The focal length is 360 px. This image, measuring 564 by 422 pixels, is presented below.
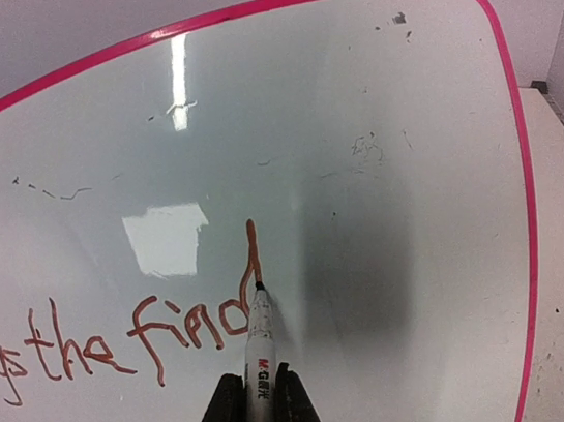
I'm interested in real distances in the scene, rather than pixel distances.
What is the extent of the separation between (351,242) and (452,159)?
54 millimetres

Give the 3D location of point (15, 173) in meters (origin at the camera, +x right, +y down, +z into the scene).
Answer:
(-0.114, -0.017, 0.123)

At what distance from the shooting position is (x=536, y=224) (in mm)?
324

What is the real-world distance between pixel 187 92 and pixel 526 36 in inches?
22.94

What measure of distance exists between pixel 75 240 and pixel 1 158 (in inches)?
2.05

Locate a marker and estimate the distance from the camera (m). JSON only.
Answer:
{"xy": [261, 343], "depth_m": 0.108}

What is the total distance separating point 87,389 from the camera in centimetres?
14.6

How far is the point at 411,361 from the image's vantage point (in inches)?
6.03

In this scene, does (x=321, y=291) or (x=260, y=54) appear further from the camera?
(x=321, y=291)

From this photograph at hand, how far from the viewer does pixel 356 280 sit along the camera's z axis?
14.2 centimetres

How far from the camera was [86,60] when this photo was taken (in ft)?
0.388

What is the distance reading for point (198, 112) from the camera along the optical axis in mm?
124

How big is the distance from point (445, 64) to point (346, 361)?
0.437 feet

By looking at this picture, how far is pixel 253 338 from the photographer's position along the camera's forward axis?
11.3cm

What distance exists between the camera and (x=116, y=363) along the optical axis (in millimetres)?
144

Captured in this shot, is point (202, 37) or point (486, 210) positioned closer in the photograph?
point (202, 37)

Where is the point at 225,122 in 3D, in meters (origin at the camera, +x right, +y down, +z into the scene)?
(-0.020, -0.032, 0.125)
